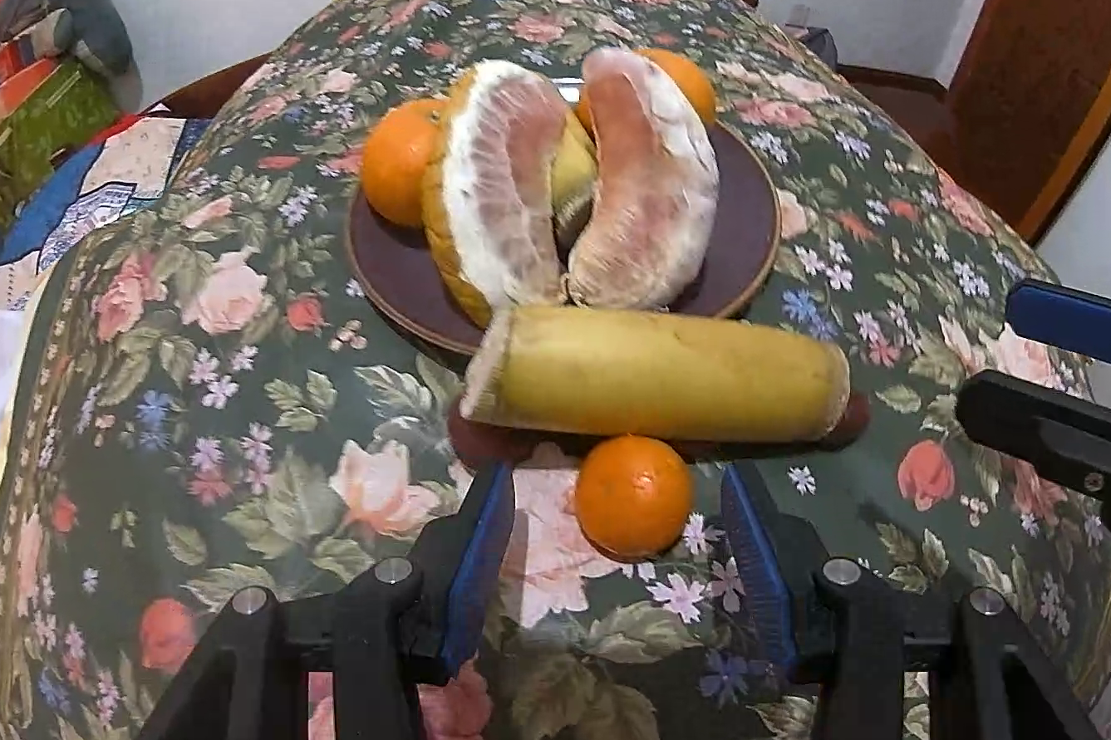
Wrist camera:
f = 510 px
- In this image, is the loose small orange narrower than 2 cm? Yes or no?
- no
- Along the viewing direction, how far away is the yellow cut stalk?
- It's 13.3 cm away.
- distance camera the brown plate
- Somewhere near 18.7 cm.
- How far does the loose small orange lie from the point of view of this shot?
- Roughly 12.8 cm.
- From the yellow cut stalk at (661, 382), how far is the loose small orange at (634, 496)?
- Best guess: 3.0 cm.
